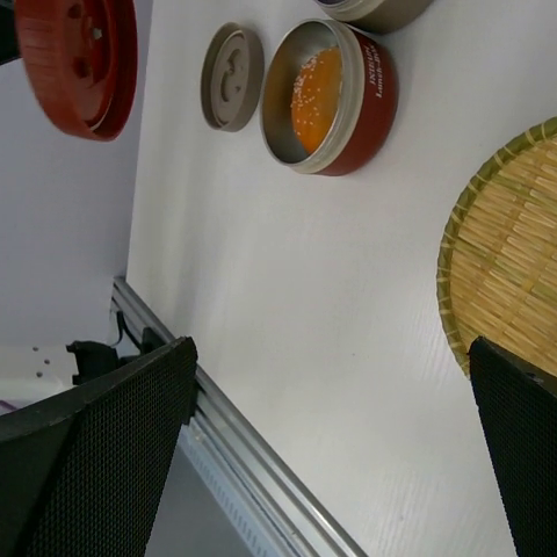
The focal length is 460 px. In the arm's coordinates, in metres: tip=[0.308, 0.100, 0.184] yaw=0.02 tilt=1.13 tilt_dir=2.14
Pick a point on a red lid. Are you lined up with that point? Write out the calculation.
Red lid: pixel (77, 43)
Spot straight below the gripper: (541, 320)
Gap right in the picture ≈ -0.149 m
Gap up in the picture ≈ 0.142 m
Picture right, in the arm's axes = (cos(yaw), sin(yaw)) = (cos(0.02), sin(0.02)) = (1.000, 0.020)
Picture up, in the arm's axes = (-sin(yaw), cos(yaw)) = (-0.020, 1.000)
Move = gap right · picture right + gap up · picture up = -0.149 · (1.000, 0.020) + 0.142 · (-0.020, 1.000) = (-0.152, 0.139) m
New position = tip + move = (0.308, 0.100) + (-0.152, 0.139) = (0.156, 0.239) m
Length of the move = √((-0.152)² + 0.139²) = 0.206 m
Lined up (within 0.02 m)? 0.206 ≥ 0.02, so no
